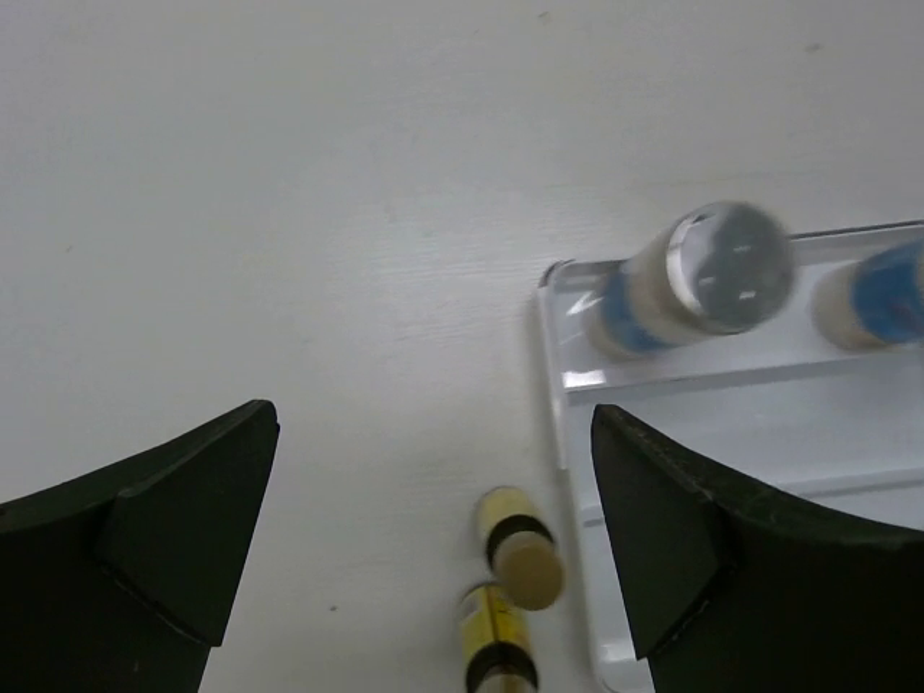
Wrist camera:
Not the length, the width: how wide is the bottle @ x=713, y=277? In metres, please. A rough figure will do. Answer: About 0.05 m across.
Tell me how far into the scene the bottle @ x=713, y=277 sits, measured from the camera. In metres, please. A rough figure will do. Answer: Roughly 0.24 m from the viewpoint.
